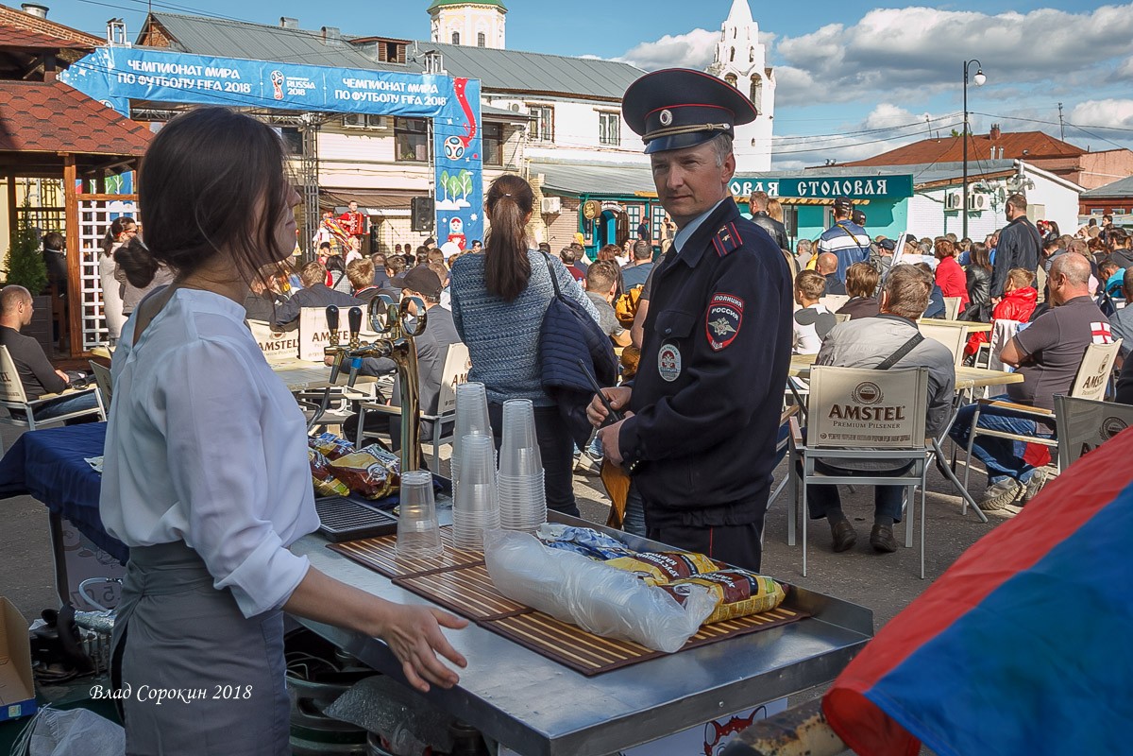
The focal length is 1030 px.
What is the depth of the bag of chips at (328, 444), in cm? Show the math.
Endpoints: (311, 436), (345, 454)
True size ~ 11.7 cm
Size in the image = sqrt((345 - 311)**2 + (454 - 436)**2) = 38 px
Distance = focal length * true size / size in the image = 1030 * 11.7 / 38 = 317.1 cm
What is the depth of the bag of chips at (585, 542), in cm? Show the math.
Endpoints: (539, 529), (633, 554)
True size ~ 20.9 cm
Size in the image = sqrt((633 - 539)**2 + (554 - 529)**2) = 97 px
Distance = focal length * true size / size in the image = 1030 * 20.9 / 97 = 221.9 cm
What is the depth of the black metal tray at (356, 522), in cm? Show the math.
Endpoints: (317, 529), (397, 521)
True size ~ 20.2 cm
Size in the image = sqrt((397 - 317)**2 + (529 - 521)**2) = 80 px
Distance = focal length * true size / size in the image = 1030 * 20.2 / 80 = 260.1 cm
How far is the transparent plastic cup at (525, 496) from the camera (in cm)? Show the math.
Endpoints: (522, 474), (522, 531)
True size ~ 13.4 cm
Size in the image = 531 - 474 = 57 px
Distance = focal length * true size / size in the image = 1030 * 13.4 / 57 = 242.1 cm
